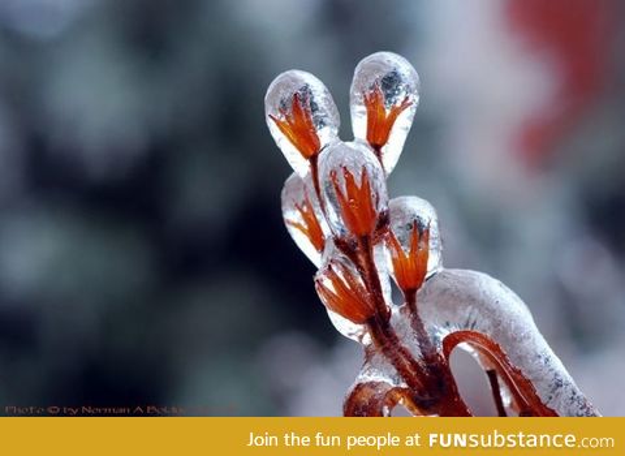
[request] Jaw opening for the frozen bud at pixel <384, 103>?
[reply] 6 mm.
[request] How far does the reddish-brown stem at pixel <392, 348> lie from the point of view of this shot?
[reply] 131 mm.
[request] From end to end, how long is the frozen bud at pixel <384, 103>?
[reply] 10 mm.
[request] Estimate the true distance between the frozen bud at pixel <384, 103> and the reddish-brown stem at pixel <392, 348>.
[reply] 22 mm.
